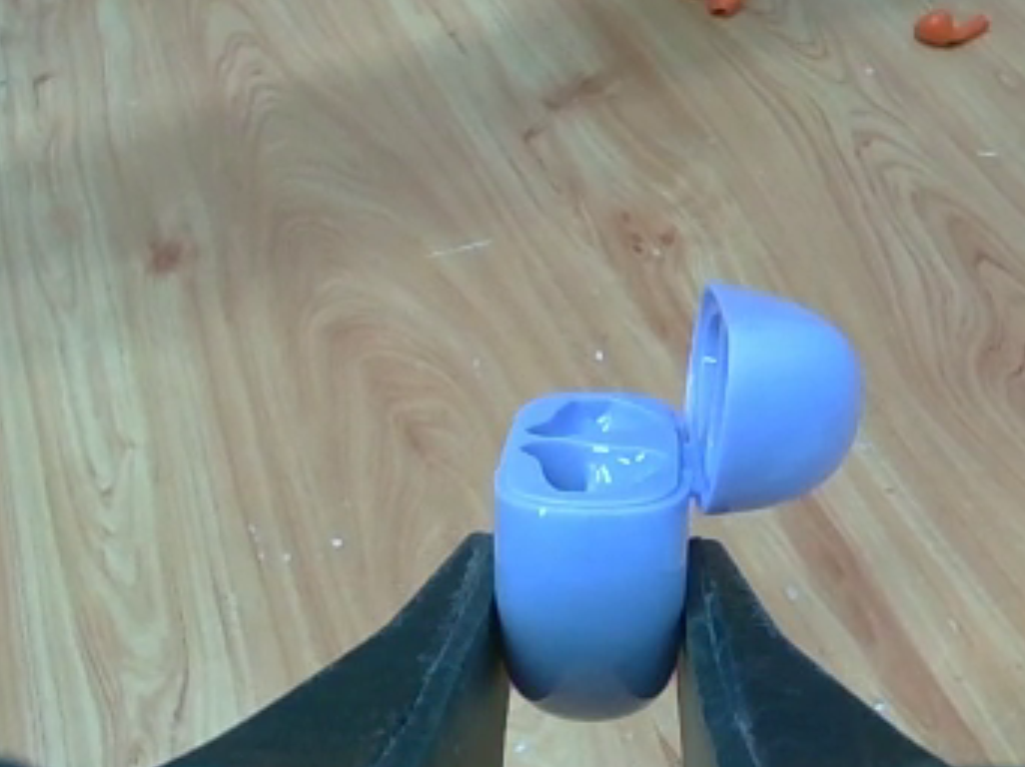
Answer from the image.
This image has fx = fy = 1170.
> What width must the gripper clear to close on the lid at (771, 393) (mm)? Roughly is fine. Reply in plain English.
About 18 mm across.
